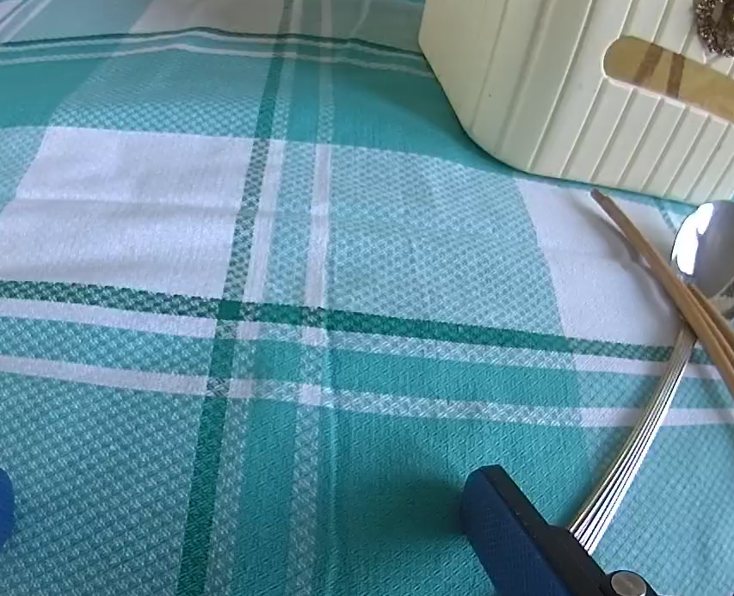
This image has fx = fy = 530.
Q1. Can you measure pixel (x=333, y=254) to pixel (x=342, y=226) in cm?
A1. Approximately 1.2 centimetres

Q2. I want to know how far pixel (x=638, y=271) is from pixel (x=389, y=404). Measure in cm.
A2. Approximately 11.6 centimetres

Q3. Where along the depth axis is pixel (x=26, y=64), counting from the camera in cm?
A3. Approximately 19.9 centimetres

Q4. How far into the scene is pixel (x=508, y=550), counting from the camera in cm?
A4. Approximately 9.0 centimetres

